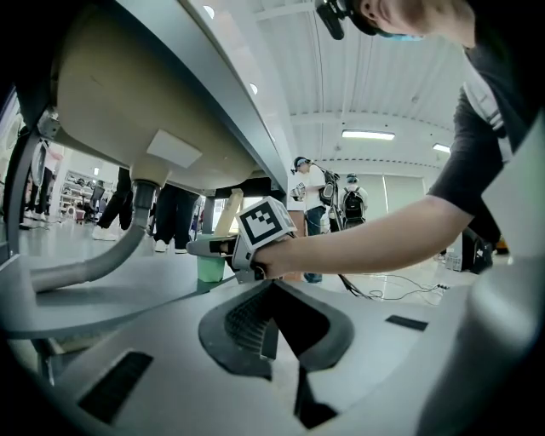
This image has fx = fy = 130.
The vector from the surface at 285,263 to the surface at 245,262 has a length of 0.06 metres.
The distance from the camera to the surface at 218,191 comes out to 0.56 metres.
The surface at 384,146 is at a depth of 2.58 metres.
The z-distance from the camera to the surface at 324,116 is 2.04 metres.
From the surface at 305,131 to the surface at 324,116 it is 0.64 metres.
Along the optical axis, the surface at 347,168 is offset behind the surface at 305,131 by 1.00 metres.
As the crow flies, the surface at 347,168 to the surface at 384,146 is 1.30 metres.
